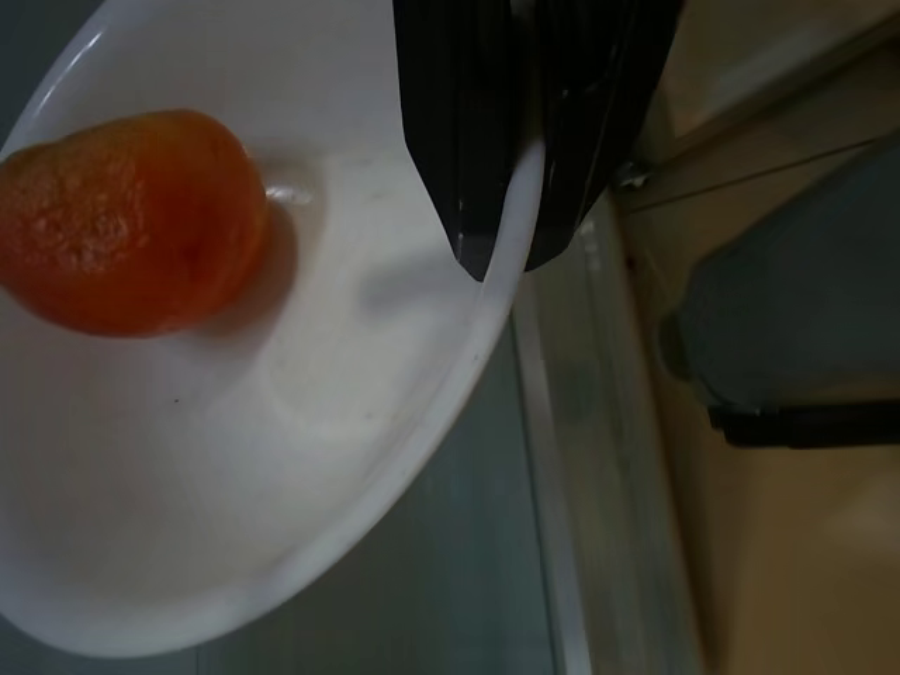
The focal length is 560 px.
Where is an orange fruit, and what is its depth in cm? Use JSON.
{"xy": [127, 224], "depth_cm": 11.6}
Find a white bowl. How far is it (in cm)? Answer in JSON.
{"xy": [281, 464], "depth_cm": 13.2}
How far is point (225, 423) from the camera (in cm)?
14.5
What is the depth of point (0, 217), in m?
0.11
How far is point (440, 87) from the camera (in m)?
0.06
